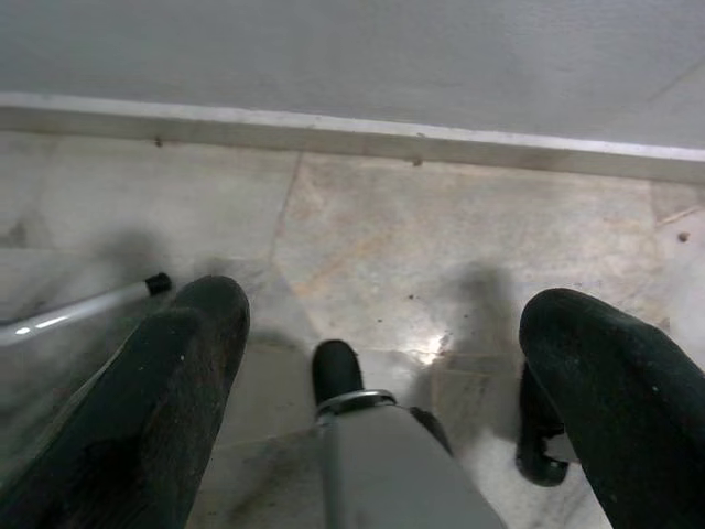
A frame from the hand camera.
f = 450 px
Question: Is point column 429, row 373 nearer the camera than point column 187, row 444, or is it the reverse?
Answer: Point column 187, row 444

Question: In this picture, how far from the camera is point column 346, row 200 in cm?
Answer: 68.3 cm

Question: Compute the depth of point column 209, row 411 in camera coordinates. Answer in cm.
Answer: 7.9 cm

Question: Which is closer: point column 614, row 33, point column 616, row 249?
Answer: Point column 614, row 33

Question: What is the Euclidean distance between point column 187, row 444 and point column 429, row 373 in cm?
Answer: 61.8 cm

Question: Estimate the camera's range to point column 361, row 290. Answer in cm.
Answer: 67.3 cm

